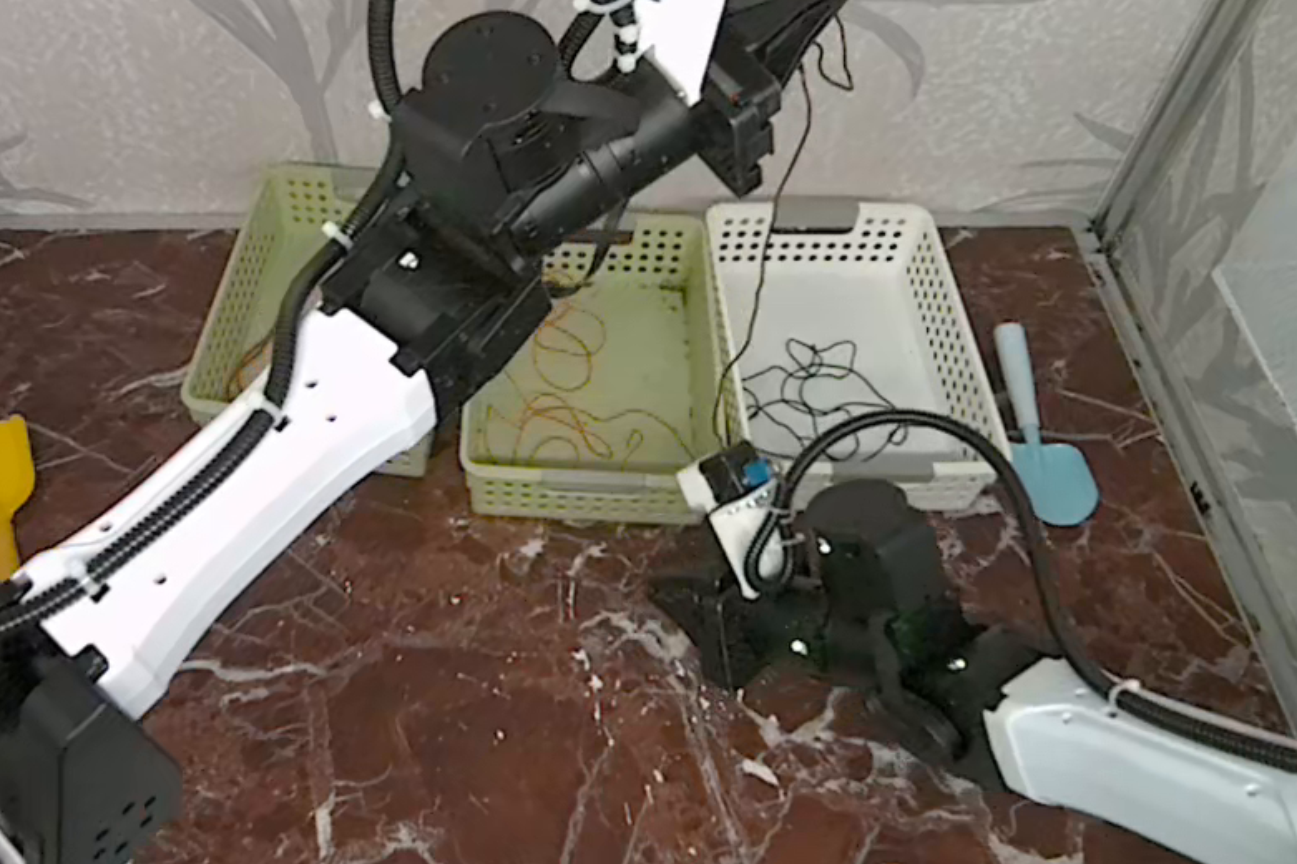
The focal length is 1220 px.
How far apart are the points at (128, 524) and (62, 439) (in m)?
0.631
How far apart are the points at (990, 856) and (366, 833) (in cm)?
43.6
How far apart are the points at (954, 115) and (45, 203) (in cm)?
91.9
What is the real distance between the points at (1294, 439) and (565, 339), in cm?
57.1
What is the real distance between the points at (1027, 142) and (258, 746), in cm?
92.2
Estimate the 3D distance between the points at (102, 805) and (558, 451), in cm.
61.7
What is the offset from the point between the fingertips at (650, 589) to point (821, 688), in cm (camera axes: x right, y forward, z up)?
13.9, 6.5, -9.0
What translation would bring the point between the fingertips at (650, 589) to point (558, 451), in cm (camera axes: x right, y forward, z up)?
-5.2, 18.8, 7.9
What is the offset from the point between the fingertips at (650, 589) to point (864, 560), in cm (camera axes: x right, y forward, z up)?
9.5, -18.0, 5.4
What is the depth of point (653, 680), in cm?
93.2
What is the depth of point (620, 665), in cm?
93.8
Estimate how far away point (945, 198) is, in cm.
127.7
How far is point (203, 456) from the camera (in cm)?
49.9
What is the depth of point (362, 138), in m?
1.206
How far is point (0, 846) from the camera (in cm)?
53.0
